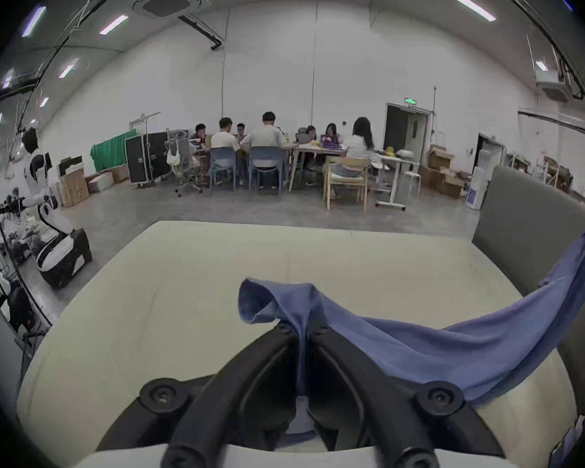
Work out how far the spot at (381, 316) is from the camera's viewpoint. I need it in cm.
51
Is the spot at (438, 93) nearer than 800 cm to the camera or not? Write 1 for yes and 0 for no.
1
Which one is closer up, the spot at (136, 241) or the spot at (430, 140)?
spot at (136, 241)
Give the depth of the spot at (229, 215) relative to the camera. I need it in cm.
237
